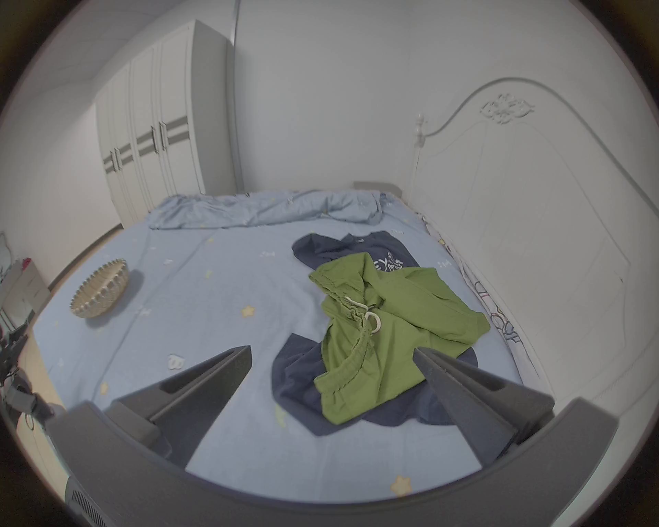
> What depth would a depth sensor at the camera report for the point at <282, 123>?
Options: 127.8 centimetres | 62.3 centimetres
127.8 centimetres
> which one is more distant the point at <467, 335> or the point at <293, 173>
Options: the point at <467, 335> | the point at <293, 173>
the point at <293, 173>
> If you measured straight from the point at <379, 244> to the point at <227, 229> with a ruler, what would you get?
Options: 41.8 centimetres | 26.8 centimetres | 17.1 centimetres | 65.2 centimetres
65.2 centimetres
